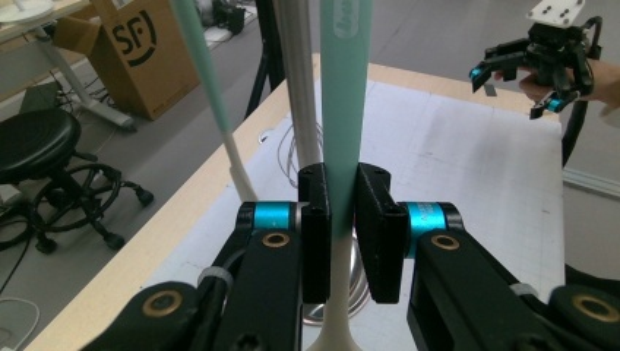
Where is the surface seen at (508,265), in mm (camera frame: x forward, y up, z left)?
(423, -121, -266)

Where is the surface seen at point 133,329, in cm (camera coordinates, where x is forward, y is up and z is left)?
(4.8, -2.4, 2.7)

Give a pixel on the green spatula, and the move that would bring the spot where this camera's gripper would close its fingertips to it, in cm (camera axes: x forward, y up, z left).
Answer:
(341, 103), offset (-2.8, 2.7, 0.1)

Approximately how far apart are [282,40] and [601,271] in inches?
53.41

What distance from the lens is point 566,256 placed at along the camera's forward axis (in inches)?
42.53

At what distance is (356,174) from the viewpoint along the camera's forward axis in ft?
0.321

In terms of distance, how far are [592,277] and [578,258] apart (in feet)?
2.357

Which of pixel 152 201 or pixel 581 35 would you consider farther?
pixel 152 201

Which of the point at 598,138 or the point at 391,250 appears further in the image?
the point at 598,138

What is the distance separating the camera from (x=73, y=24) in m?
1.345

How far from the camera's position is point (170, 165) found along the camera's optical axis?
57.78 inches

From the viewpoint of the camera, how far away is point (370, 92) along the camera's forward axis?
0.698m

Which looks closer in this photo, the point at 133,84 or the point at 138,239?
the point at 138,239

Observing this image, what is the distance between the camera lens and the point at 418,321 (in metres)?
0.070

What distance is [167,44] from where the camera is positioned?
1.610 m

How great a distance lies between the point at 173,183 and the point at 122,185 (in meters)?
0.199

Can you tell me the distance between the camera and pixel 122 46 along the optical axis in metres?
1.410

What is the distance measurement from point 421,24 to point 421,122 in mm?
1952
